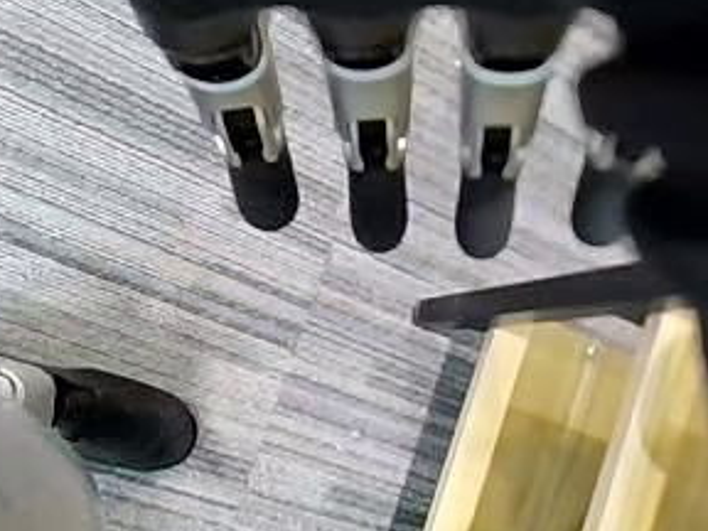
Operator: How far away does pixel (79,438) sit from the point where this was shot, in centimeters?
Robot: 54.1
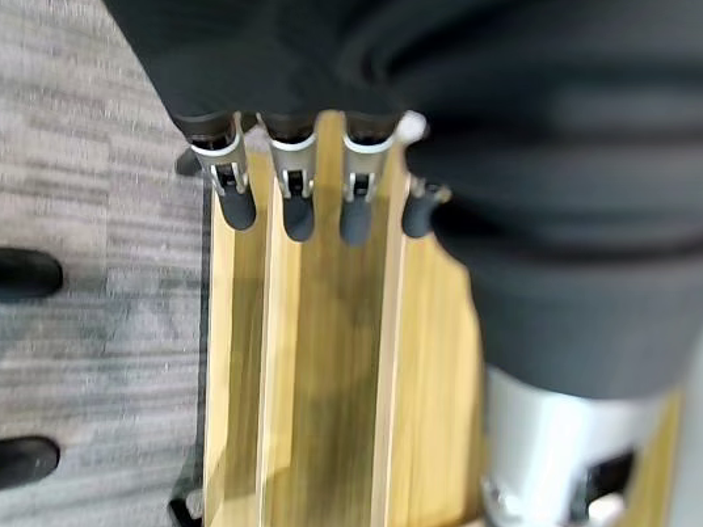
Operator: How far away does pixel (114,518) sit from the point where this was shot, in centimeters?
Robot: 56.9
